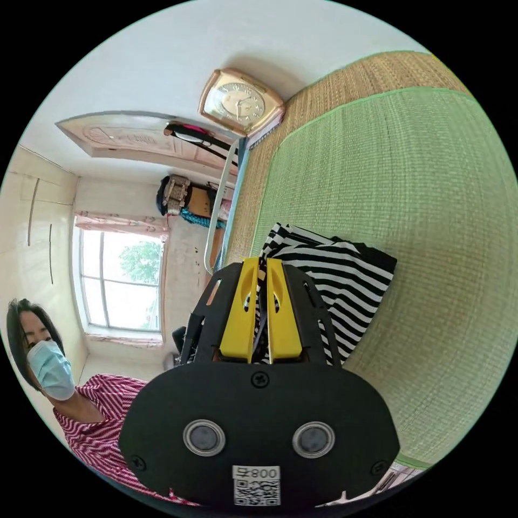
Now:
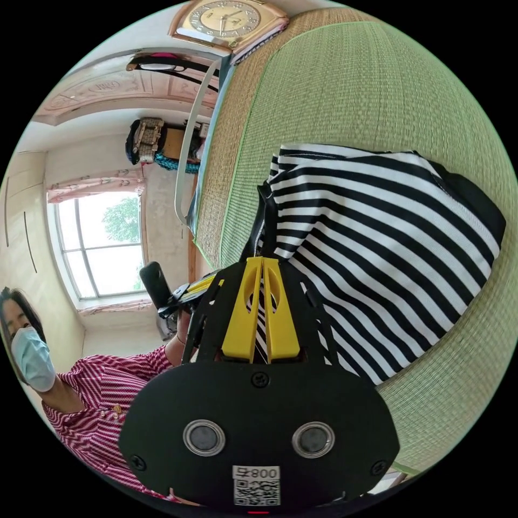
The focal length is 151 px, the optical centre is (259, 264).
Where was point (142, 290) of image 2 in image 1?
[153, 329]
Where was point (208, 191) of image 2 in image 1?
[232, 252]
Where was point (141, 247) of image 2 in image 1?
[159, 289]
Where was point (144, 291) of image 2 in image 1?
[154, 331]
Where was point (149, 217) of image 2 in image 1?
[170, 263]
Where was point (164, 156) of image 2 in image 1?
[189, 212]
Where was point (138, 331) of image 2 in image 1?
[144, 368]
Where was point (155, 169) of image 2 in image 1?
[179, 221]
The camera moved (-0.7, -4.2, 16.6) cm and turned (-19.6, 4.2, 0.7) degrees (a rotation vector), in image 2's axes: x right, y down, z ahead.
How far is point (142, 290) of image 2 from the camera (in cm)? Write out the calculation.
Same point in image 1: (153, 329)
Lens distortion: too large to triangulate
Estimated depth ≈ 250.6 cm
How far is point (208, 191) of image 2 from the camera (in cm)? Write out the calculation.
Same point in image 1: (232, 252)
Lens distortion: too large to triangulate
Estimated depth ≈ 42.0 cm
